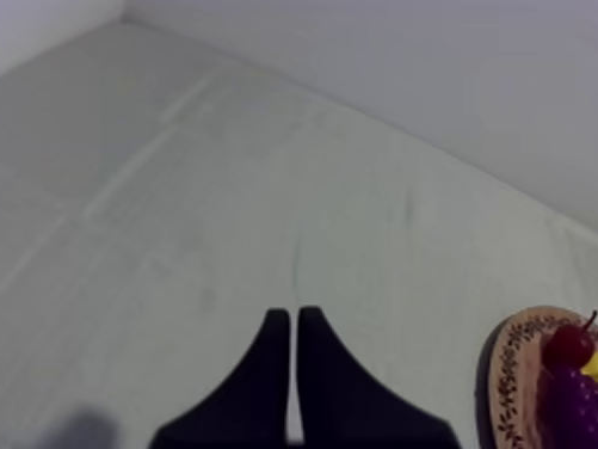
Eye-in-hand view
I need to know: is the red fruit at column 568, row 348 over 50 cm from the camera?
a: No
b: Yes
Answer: a: No
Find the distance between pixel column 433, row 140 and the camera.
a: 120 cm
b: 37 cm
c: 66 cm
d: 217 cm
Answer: c: 66 cm
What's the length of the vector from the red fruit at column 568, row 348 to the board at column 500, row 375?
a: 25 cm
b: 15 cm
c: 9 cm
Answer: c: 9 cm
